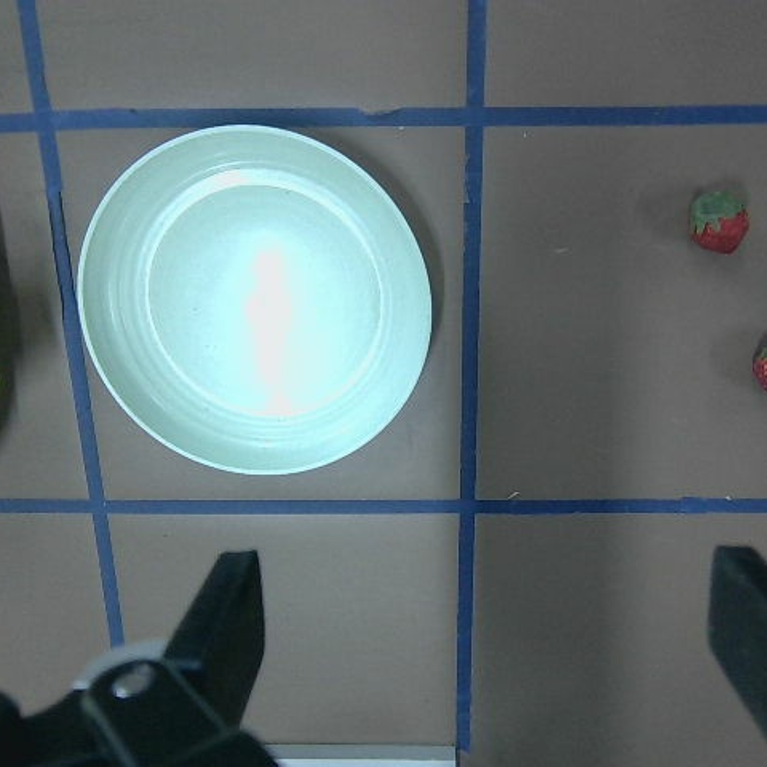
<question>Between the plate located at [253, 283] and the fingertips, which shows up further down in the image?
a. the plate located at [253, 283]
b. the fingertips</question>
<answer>b</answer>
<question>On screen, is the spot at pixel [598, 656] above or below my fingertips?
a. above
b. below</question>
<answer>b</answer>
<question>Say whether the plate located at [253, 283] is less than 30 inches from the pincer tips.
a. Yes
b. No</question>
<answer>a</answer>
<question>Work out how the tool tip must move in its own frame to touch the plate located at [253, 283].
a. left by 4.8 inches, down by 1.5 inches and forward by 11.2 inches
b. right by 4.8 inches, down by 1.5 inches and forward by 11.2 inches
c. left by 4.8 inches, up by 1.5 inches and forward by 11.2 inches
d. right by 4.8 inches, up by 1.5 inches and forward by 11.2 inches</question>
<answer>c</answer>
